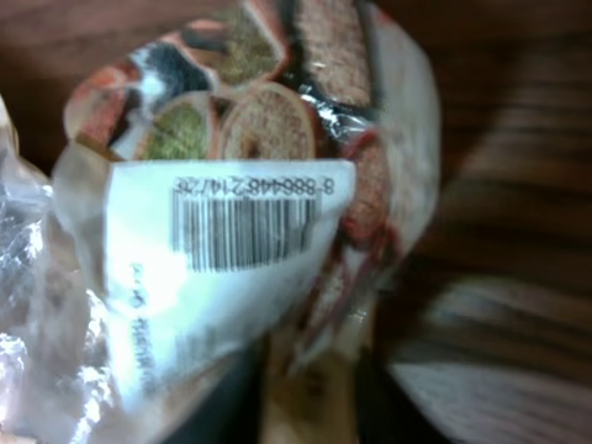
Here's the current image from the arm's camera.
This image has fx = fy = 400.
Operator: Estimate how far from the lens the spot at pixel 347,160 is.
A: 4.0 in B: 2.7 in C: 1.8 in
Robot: B
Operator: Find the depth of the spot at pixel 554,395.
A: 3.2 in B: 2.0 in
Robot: A
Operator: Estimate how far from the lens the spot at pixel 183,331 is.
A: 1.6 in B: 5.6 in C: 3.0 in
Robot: C
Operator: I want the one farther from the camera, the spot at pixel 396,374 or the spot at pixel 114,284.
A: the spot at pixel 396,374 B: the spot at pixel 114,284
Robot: A
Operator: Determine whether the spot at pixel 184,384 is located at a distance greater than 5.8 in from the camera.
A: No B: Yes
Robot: A
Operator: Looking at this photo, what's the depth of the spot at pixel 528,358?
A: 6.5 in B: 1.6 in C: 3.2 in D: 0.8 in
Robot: C
